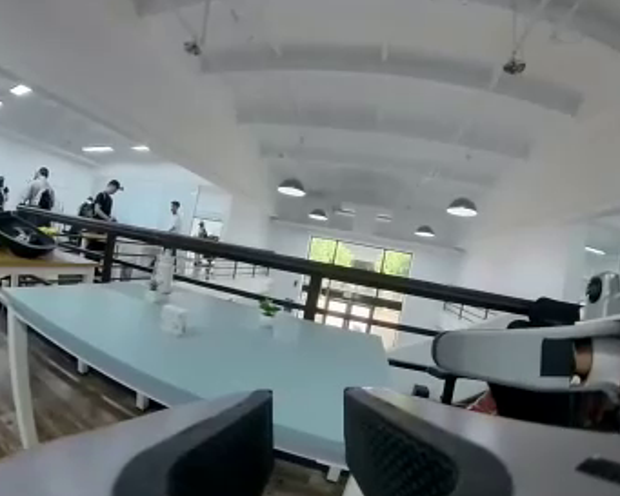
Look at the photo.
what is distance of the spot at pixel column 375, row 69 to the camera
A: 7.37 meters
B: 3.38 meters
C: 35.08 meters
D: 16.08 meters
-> B
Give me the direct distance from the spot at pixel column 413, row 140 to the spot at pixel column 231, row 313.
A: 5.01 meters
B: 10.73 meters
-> A
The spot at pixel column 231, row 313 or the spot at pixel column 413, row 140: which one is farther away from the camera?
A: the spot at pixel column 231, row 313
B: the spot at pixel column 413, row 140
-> B
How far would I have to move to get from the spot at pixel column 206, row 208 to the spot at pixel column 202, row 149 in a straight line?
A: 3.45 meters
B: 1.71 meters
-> B
